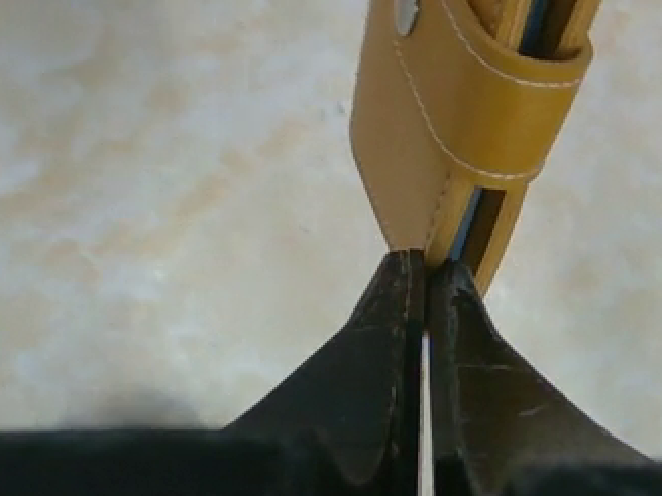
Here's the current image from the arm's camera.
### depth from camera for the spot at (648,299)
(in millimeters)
361 mm.

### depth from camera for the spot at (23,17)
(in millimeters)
281 mm.

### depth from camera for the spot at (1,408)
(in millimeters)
305 mm.

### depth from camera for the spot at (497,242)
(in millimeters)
136 mm.

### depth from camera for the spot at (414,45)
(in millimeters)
135 mm.

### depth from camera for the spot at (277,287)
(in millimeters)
320 mm.

